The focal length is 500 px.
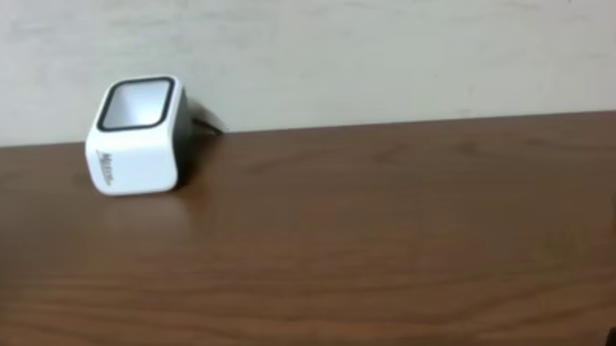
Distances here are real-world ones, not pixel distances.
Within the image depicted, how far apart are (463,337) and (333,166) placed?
0.853ft

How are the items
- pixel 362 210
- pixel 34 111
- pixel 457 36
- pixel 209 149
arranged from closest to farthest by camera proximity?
pixel 362 210
pixel 457 36
pixel 209 149
pixel 34 111

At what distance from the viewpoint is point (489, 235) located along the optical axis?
398 mm

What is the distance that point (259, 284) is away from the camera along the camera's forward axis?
14.81 inches

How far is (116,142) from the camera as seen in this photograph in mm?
499

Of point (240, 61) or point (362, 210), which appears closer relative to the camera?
point (362, 210)

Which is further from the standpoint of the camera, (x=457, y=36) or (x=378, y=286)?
(x=457, y=36)

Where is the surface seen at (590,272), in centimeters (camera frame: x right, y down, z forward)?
(20.3, 7.1, 34.6)

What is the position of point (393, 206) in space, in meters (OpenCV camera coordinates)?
(0.078, 0.030, 0.452)

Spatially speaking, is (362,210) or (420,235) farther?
(362,210)

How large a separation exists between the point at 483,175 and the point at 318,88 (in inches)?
8.89

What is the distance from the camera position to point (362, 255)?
1.287ft

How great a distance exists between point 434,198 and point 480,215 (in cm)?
4.7

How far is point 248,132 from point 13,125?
0.311 m

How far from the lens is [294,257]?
0.402 metres

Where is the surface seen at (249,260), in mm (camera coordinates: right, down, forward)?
(-46, 71, 405)

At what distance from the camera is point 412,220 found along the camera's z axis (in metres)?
0.428

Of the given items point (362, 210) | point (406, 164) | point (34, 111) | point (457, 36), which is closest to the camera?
point (362, 210)

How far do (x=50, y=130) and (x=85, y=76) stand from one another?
0.326 feet

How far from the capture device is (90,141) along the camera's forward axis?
0.507 meters

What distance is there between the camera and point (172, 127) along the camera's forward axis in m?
0.510

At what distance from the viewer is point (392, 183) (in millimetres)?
489

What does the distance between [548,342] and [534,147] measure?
27.8 cm
